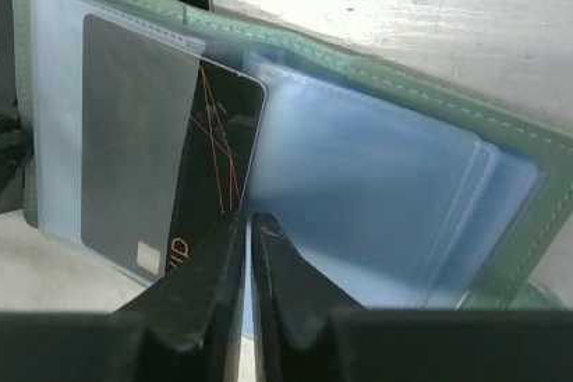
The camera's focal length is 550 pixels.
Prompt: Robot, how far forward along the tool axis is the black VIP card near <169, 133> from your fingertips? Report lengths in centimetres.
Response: 2.0 centimetres ahead.

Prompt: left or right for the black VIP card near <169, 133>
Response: Left for the black VIP card near <169, 133>.

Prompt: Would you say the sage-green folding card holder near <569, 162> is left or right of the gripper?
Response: I'm going with right.

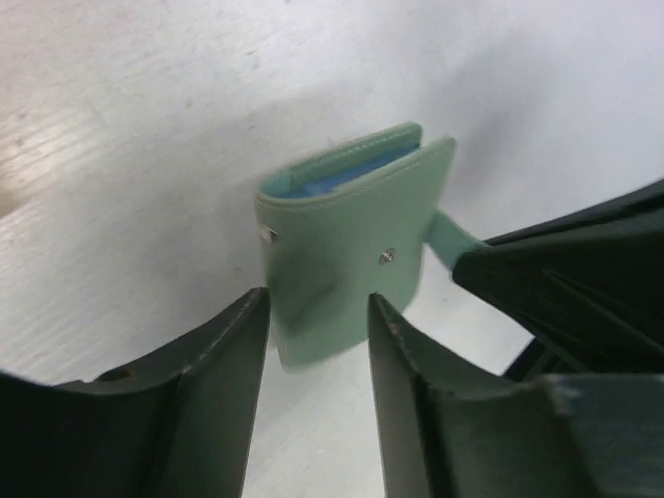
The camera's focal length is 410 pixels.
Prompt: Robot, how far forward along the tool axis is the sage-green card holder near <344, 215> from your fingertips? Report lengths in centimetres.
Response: 1.7 centimetres ahead.

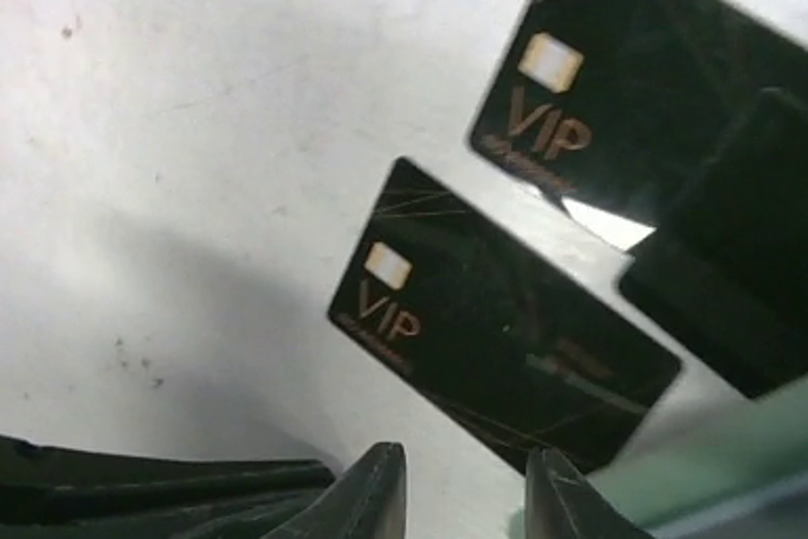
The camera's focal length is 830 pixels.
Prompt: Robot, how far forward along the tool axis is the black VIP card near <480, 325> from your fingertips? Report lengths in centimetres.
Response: 5.8 centimetres ahead.

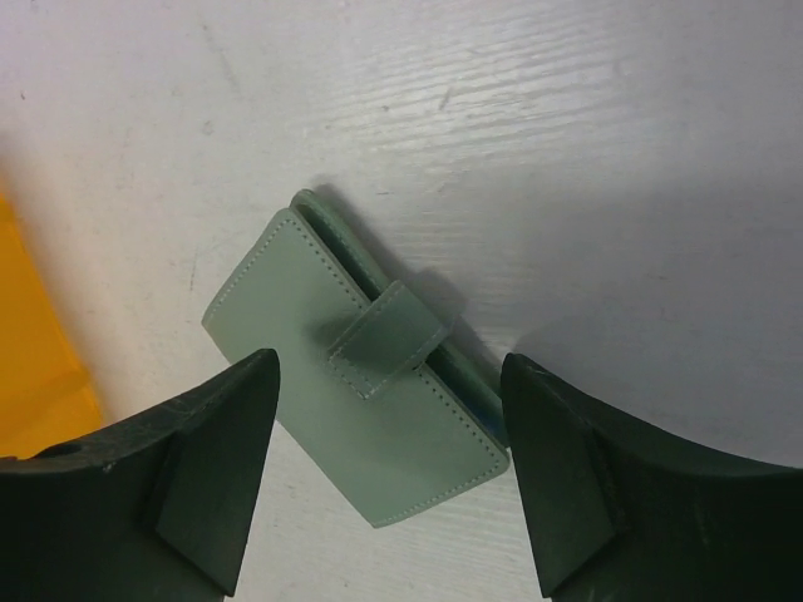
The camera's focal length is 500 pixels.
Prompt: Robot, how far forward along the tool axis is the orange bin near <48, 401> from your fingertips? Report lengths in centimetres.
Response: 3.5 centimetres ahead.

